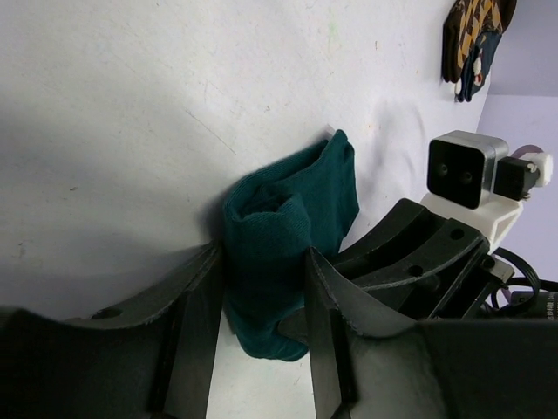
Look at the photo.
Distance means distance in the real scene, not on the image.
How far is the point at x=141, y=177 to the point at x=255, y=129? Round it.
Around 6 cm
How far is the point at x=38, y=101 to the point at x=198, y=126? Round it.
Around 5 cm
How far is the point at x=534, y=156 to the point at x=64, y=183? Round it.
Around 24 cm
